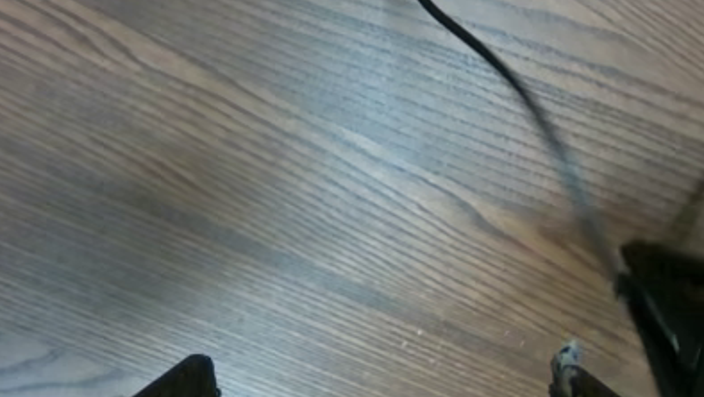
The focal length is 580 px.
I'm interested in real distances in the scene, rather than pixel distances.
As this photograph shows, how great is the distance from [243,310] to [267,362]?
0.033 meters

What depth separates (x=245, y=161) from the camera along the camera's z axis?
0.302 metres

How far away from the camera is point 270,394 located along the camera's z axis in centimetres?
32.6

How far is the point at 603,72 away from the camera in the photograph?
322mm

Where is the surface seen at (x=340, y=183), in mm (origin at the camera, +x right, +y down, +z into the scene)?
(-6, -8, 311)

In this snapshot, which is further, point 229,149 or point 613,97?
point 613,97

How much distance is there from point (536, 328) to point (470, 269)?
0.192ft

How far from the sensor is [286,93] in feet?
0.981

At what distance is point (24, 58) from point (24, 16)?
0.019 meters

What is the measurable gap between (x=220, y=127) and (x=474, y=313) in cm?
17.6

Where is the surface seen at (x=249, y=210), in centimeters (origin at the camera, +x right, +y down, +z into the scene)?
(-5.3, 0.6, 30.6)

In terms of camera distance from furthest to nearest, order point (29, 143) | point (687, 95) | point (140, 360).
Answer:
point (687, 95)
point (140, 360)
point (29, 143)

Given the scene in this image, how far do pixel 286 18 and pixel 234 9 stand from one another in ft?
0.083

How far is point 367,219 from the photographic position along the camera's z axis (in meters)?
0.316

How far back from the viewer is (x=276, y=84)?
297mm

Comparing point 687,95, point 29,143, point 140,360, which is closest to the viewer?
point 29,143

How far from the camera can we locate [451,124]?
31.4 centimetres

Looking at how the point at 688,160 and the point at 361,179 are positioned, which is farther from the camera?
the point at 688,160

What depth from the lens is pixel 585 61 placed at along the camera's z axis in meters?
0.319

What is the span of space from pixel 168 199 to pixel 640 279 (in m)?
0.237

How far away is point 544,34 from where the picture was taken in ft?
1.027

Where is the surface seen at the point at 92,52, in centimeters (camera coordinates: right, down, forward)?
(-12.3, -6.9, 28.2)

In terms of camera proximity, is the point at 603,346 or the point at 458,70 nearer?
the point at 458,70
